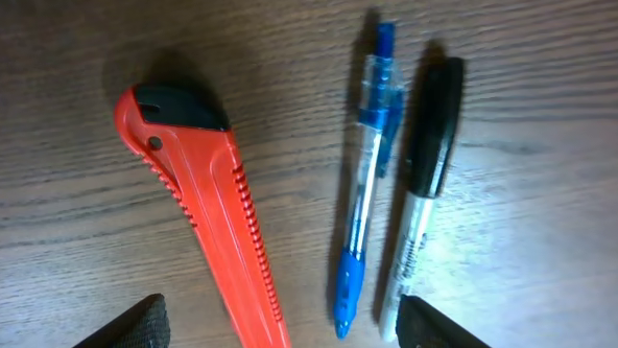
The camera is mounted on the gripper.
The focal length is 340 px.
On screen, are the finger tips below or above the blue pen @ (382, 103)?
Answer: Below
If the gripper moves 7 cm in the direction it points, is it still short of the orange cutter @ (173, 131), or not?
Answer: No
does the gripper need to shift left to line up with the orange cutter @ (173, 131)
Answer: Yes
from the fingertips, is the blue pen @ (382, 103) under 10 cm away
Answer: Yes
